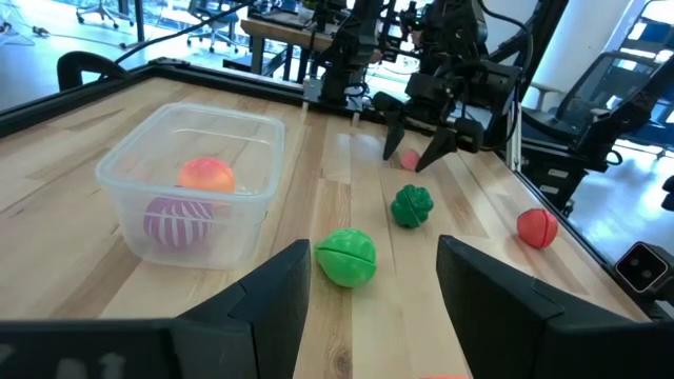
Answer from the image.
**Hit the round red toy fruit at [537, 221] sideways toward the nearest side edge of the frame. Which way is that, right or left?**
right

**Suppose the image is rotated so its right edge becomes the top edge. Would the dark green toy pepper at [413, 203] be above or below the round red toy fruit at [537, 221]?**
below

